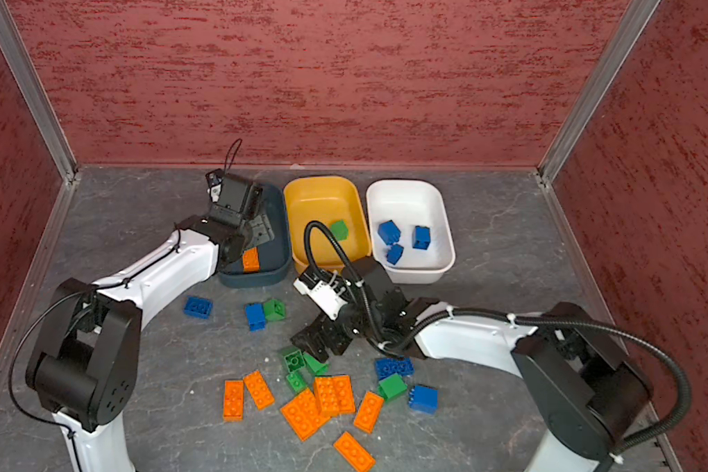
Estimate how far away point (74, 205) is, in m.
1.18
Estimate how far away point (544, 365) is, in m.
0.48
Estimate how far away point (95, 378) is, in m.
0.49
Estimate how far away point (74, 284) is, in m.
0.52
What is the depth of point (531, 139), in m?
1.21
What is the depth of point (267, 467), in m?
0.82
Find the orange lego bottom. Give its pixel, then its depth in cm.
(358, 457), 81.8 cm
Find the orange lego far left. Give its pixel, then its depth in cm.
(232, 405), 86.5 cm
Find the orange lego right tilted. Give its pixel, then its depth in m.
(368, 411), 0.866 m
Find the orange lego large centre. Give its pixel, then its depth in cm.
(304, 414), 86.3 cm
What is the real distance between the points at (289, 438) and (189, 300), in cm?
31.8
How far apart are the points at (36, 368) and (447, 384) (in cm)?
68.9
